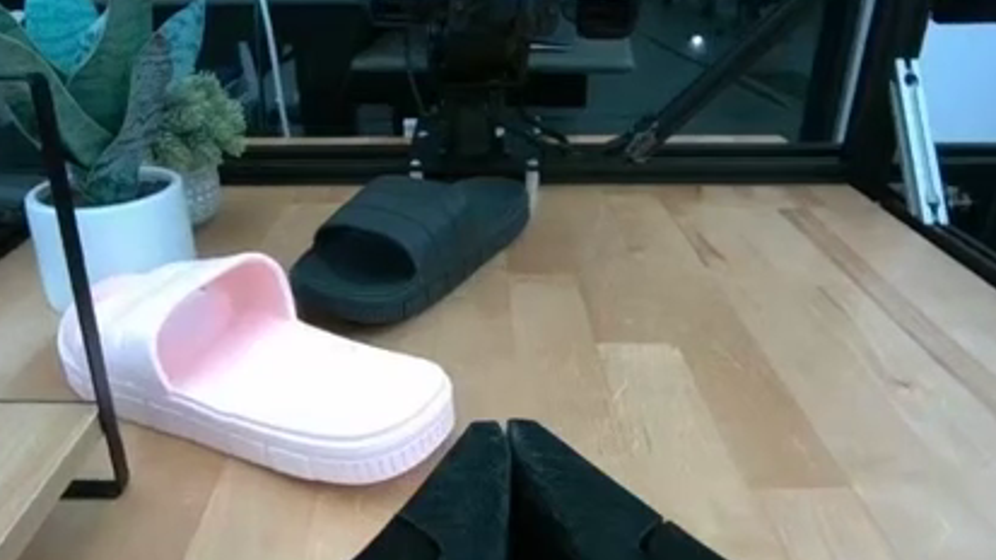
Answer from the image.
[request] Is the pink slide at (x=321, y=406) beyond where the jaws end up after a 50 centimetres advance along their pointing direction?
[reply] nope
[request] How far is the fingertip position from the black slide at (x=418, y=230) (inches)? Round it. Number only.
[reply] 15
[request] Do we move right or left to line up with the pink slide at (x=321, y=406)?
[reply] left
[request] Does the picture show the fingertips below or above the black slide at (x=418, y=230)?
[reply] below
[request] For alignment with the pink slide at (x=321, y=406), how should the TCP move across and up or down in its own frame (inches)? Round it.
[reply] left by 2, then down by 4
